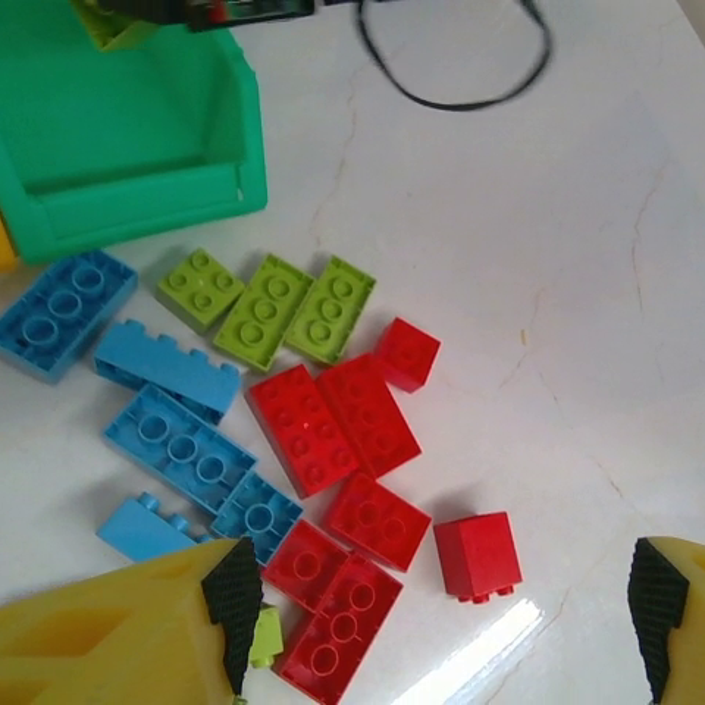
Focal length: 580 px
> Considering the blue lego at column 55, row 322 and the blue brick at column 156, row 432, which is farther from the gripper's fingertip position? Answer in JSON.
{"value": "blue lego"}
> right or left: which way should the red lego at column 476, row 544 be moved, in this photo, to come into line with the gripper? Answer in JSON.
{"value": "left"}
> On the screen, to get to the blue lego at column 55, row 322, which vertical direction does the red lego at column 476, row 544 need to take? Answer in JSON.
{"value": "up"}
